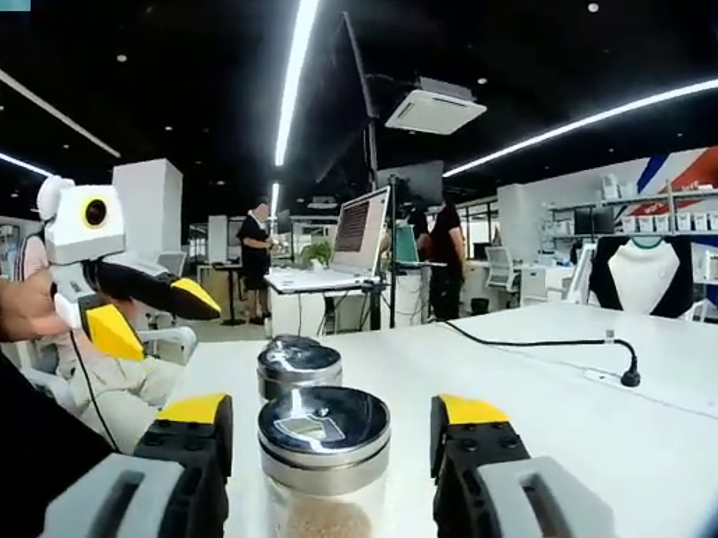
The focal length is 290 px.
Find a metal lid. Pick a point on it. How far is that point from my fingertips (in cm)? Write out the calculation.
Where the fingertips would meet: pixel (355, 386), depth ≈ 12.8 cm
Metal lid: pixel (293, 358), depth ≈ 17.4 cm
Ahead = object depth − fingertip depth = 17.4 − 12.8 = 4.6 cm
Right of the fingertips ≈ -3.4 cm
Down from the fingertips ≈ 0.1 cm
Distance = √(ahead² + right² + down²) = √(4.6² + (-3.4)² + 0.1²) = 5.7 cm
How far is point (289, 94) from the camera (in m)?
2.558
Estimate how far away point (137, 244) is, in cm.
416.7
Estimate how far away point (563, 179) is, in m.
4.055
